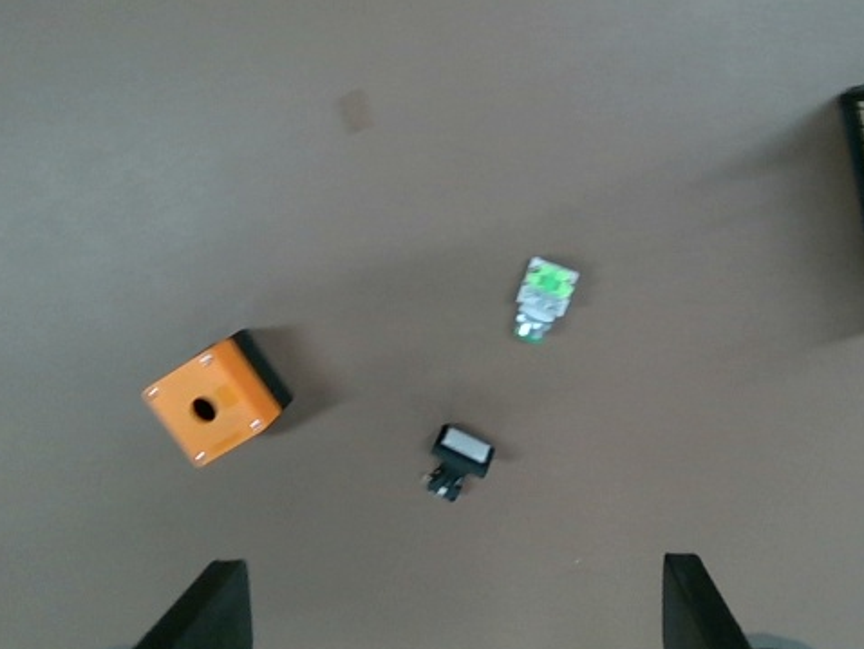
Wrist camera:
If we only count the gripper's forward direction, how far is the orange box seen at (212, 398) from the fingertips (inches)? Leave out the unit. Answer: 15.0
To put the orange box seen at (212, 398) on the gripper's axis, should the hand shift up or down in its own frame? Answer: down
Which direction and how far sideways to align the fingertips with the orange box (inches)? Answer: left by 8.7
